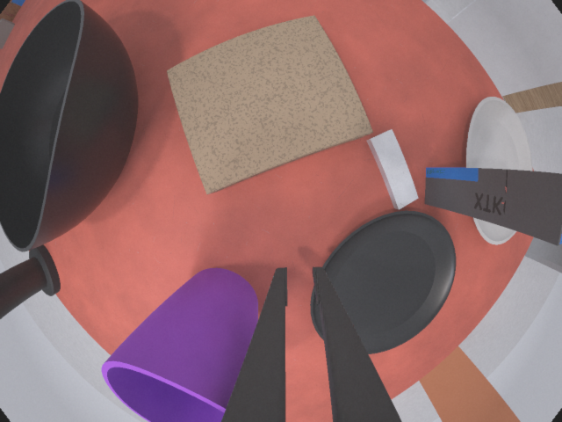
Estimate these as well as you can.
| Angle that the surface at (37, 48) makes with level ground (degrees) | 87 |
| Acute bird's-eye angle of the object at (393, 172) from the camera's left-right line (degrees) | 63 |
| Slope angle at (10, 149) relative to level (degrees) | 85 |
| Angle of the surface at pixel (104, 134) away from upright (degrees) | 8 |
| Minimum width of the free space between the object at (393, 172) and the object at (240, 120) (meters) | 0.005 |
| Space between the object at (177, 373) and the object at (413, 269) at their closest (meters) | 0.045 |
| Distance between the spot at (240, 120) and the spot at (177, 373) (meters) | 0.148 |
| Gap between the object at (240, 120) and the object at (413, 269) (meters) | 0.063 |
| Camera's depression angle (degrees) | 80 |
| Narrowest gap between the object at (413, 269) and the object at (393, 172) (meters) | 0.004 |
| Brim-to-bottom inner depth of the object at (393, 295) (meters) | 0.012 |
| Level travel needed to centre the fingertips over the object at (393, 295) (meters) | 0.102 |
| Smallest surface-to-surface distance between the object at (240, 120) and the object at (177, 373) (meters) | 0.065 |
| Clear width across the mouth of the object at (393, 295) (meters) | 0.155 |
